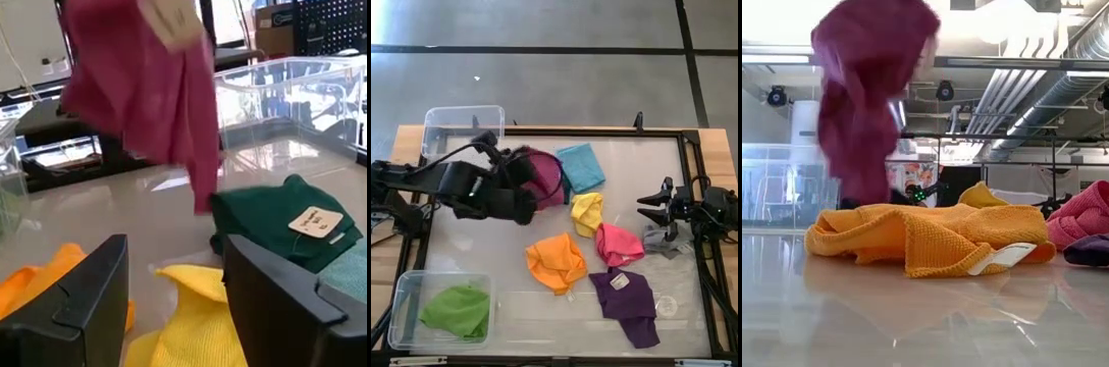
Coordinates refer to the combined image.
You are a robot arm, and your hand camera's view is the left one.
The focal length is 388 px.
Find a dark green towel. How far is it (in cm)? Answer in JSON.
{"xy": [285, 225], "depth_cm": 37.0}
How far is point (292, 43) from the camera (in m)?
2.569
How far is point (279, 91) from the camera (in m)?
0.533
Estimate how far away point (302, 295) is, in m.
0.069
